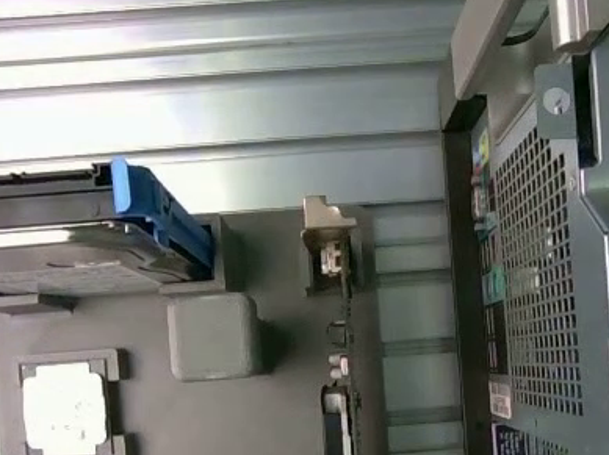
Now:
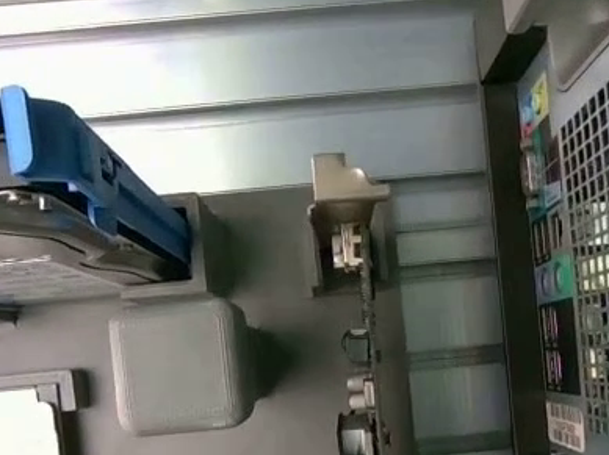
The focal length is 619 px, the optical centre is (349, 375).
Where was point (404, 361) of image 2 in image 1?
[379, 349]
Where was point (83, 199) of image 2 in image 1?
[152, 225]
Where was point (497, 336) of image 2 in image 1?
[451, 330]
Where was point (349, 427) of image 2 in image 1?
[329, 392]
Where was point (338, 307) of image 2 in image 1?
[326, 304]
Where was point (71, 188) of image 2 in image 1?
[147, 219]
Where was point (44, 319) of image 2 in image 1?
[95, 309]
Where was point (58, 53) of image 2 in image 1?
[110, 99]
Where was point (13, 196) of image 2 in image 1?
[111, 224]
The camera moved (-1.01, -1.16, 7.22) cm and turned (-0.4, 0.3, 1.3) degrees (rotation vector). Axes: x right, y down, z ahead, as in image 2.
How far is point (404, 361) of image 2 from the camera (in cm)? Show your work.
In image 1: (379, 349)
Lens distortion: small
Corrected for the turn = (379, 349) rotated by (0.4, -0.3, -1.3) degrees = (375, 344)
Parallax in x = 375 − 404 = -29 px
Pixels from centre = 375 − 349 = 26 px
Depth = (focal length × move right − pixels from centre × move ahead) / parallax = (619 × (-1.01) − 26 × 7.22) / (-29) = (-625.19 − 187.72) / (-29) = -812.91 / (-29) = 28.0 cm
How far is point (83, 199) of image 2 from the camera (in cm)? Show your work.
In image 1: (152, 225)
Lens distortion: small
Corrected for the turn = (152, 225) rotated by (0.4, -0.3, -1.3) degrees = (145, 225)
Parallax in x = 145 − 83 = 62 px
Pixels from centre = 145 − 349 = -204 px
Depth = (focal length × move right − pixels from centre × move ahead) / parallax = (619 × (-1.01) − (-204) × 7.22) / 62 = (-625.19 − (-1472.88)) / 62 = 847.69 / 62 = 13.7 cm
